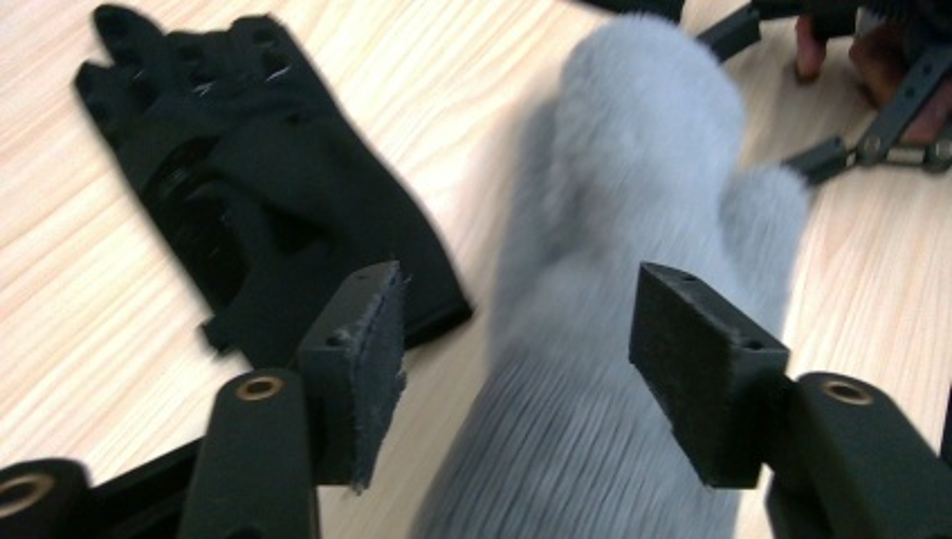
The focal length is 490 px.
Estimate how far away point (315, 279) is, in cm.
18.3
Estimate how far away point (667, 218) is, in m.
0.16
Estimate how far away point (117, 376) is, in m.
0.18
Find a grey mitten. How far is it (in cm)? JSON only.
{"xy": [566, 466], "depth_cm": 11.8}
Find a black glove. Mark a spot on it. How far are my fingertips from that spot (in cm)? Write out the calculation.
Where the fingertips would meet: pixel (520, 297), depth ~ 11.2 cm
Black glove: pixel (275, 203), depth ~ 19.3 cm
Forward = object depth - fingertip depth = 19.3 - 11.2 = 8.1 cm
Right of the fingertips ~ -9.0 cm
Down from the fingertips ~ -3.3 cm
Total distance = sqrt(forward**2 + right**2 + down**2) = sqrt(8.1**2 + (-9.0)**2 + (-3.3)**2) = 12.5 cm
